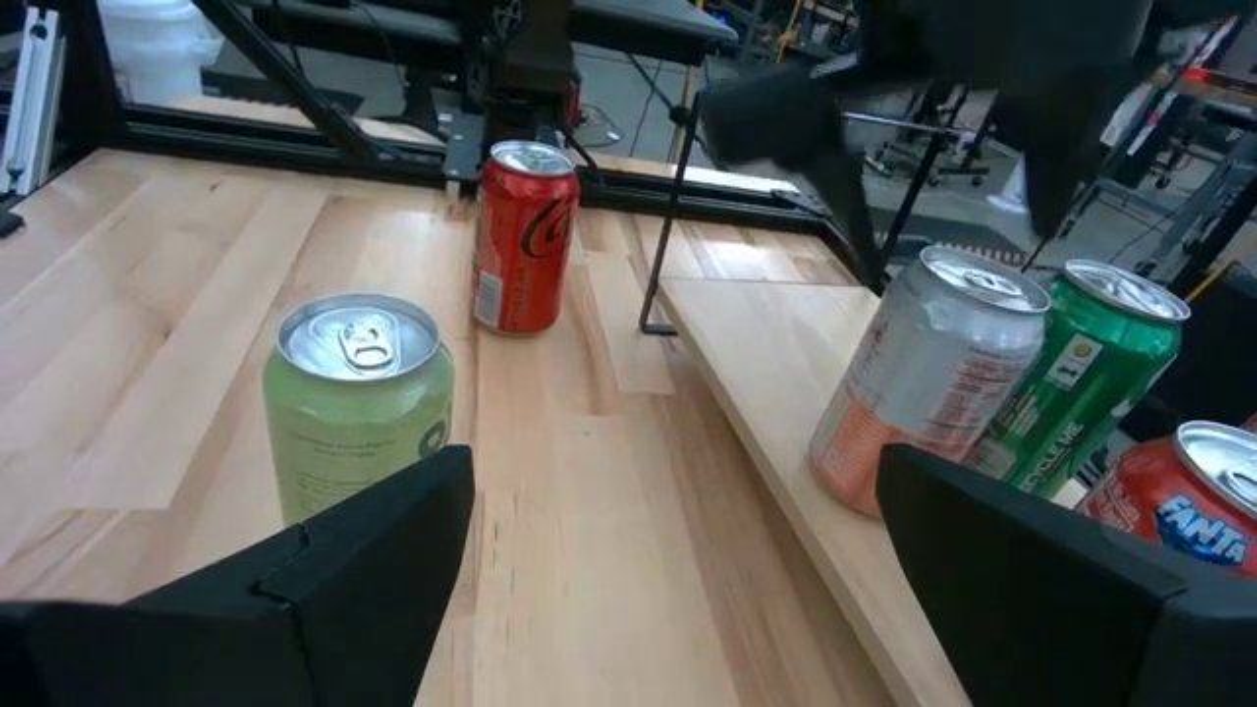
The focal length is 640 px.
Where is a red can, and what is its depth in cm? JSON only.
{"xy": [525, 234], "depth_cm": 40.6}
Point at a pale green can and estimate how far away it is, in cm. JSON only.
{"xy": [362, 401], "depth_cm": 21.3}
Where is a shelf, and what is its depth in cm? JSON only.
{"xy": [788, 374], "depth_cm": 40.3}
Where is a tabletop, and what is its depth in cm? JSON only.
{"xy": [177, 295], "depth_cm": 41.4}
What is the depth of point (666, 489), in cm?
36.6
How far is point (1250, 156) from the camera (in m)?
2.73
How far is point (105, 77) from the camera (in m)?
0.54
